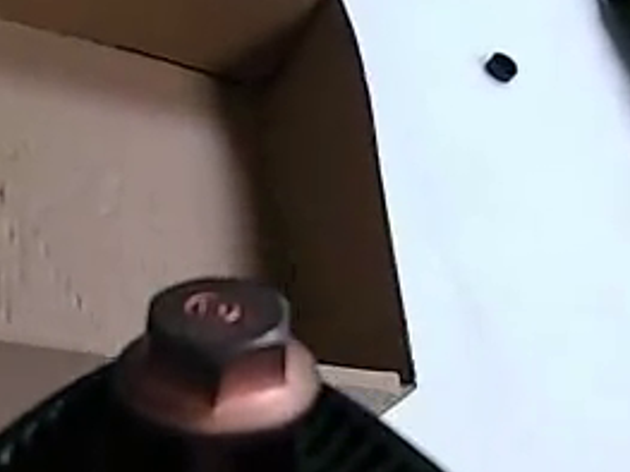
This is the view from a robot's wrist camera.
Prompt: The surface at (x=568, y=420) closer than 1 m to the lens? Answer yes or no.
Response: Yes

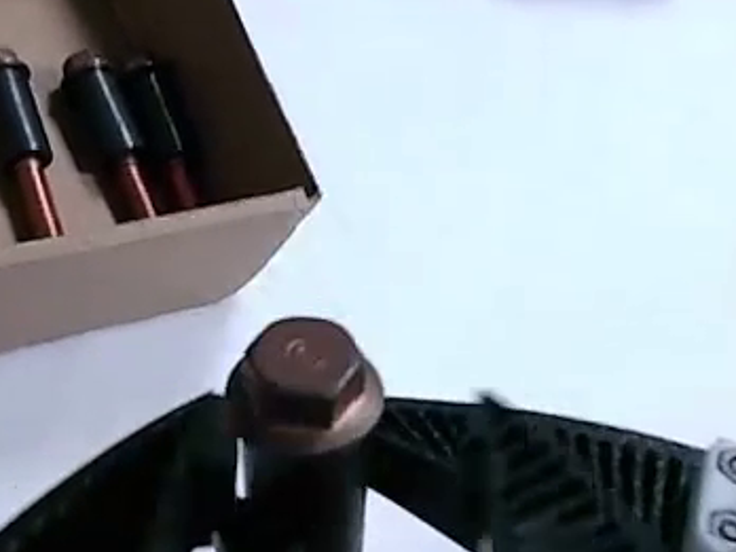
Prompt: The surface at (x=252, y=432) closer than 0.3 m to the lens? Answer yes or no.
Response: Yes

